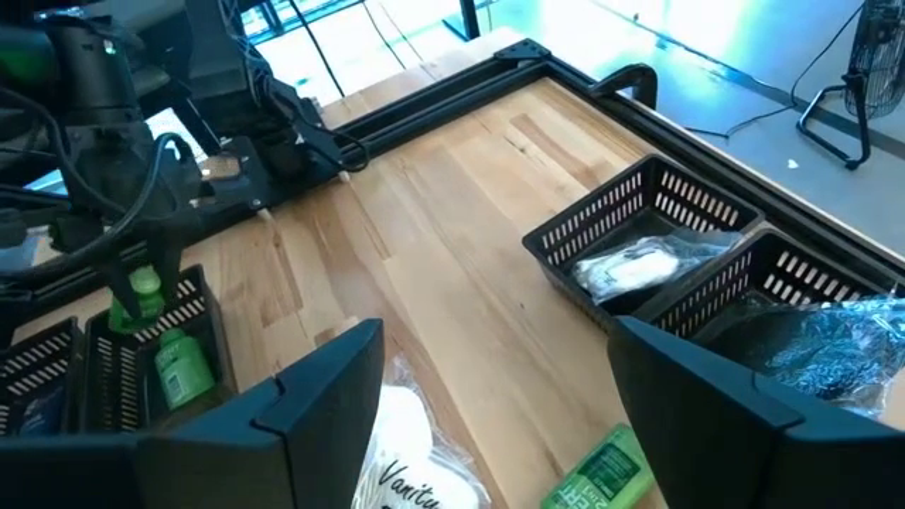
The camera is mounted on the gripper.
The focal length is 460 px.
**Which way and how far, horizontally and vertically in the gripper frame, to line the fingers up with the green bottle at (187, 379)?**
You'd move 24.4 cm left and 17.9 cm down.

